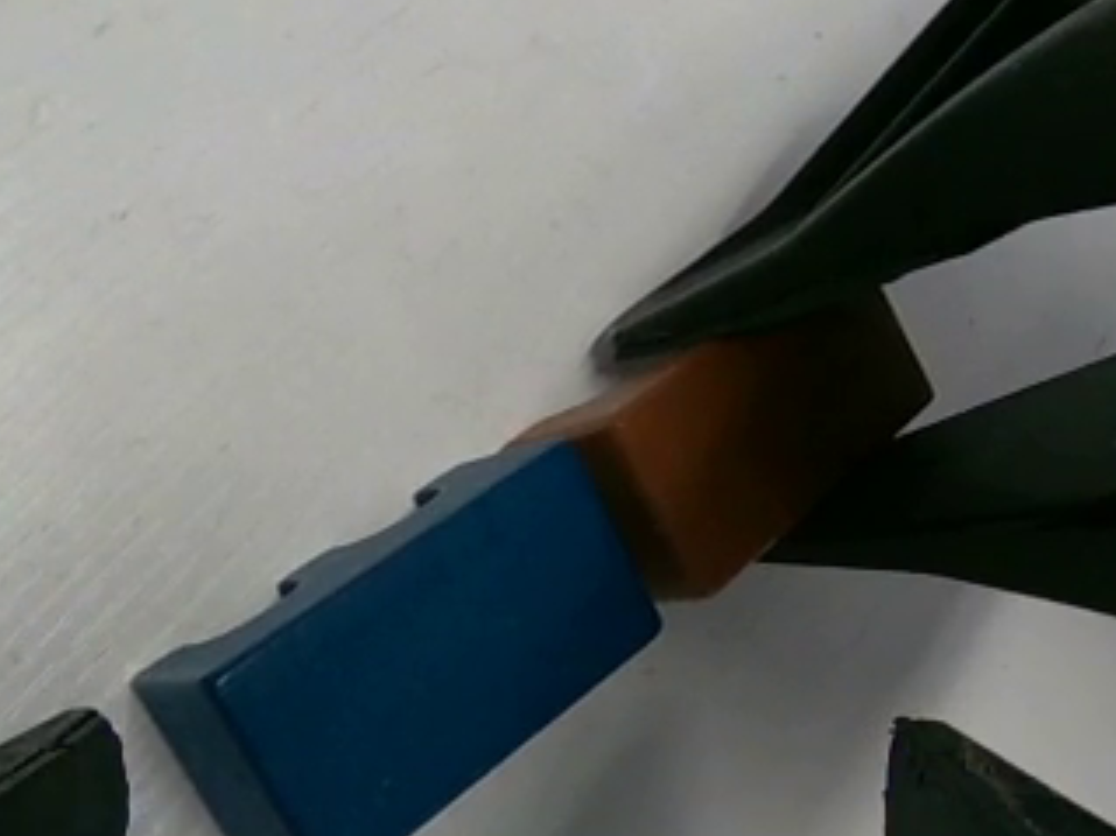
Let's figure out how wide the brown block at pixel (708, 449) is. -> The brown block at pixel (708, 449): about 29 millimeters.
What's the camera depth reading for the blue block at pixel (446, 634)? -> I'd say 169 millimeters.
